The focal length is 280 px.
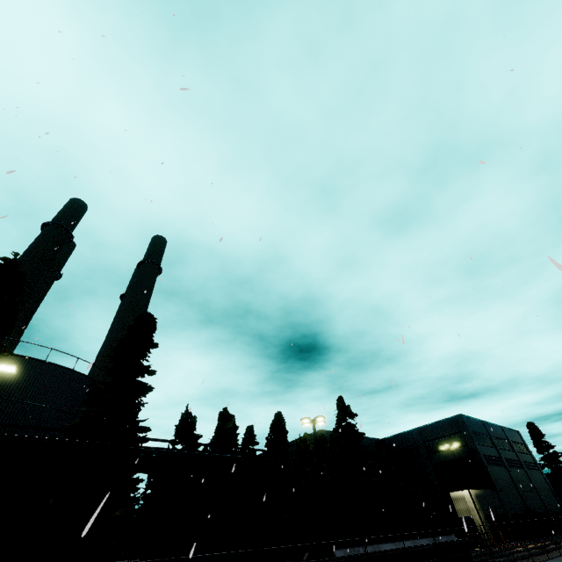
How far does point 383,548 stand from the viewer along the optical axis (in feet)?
44.2

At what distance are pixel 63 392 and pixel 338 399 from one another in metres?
27.8

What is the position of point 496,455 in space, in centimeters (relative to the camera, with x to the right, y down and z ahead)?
(3476, 2811, 4531)

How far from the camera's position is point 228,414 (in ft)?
135

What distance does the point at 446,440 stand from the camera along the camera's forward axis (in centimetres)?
4591

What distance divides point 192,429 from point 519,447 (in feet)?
198

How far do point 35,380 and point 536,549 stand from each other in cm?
4406

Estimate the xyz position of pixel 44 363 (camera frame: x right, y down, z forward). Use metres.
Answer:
(-18.26, 6.34, 21.69)

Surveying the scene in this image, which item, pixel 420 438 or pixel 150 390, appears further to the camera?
pixel 420 438

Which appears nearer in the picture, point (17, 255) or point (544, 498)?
point (17, 255)

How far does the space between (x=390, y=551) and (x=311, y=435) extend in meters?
37.1

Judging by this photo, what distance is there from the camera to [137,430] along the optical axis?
64.1 feet

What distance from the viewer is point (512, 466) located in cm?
4647

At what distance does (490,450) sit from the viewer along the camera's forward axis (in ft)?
148

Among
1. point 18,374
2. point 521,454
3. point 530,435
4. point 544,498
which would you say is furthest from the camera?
point 530,435

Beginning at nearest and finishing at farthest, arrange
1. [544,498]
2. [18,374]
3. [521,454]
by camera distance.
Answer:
[18,374] → [544,498] → [521,454]

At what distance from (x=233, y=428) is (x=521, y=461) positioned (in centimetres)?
5106

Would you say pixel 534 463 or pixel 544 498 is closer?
pixel 544 498

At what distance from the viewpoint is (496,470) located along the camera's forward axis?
42.4m

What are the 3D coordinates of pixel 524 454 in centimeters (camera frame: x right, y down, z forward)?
(4572, 3254, 5272)

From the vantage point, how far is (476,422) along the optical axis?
47.7 meters

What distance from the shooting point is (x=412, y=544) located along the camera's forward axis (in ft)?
47.7

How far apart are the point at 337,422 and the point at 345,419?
3.81ft
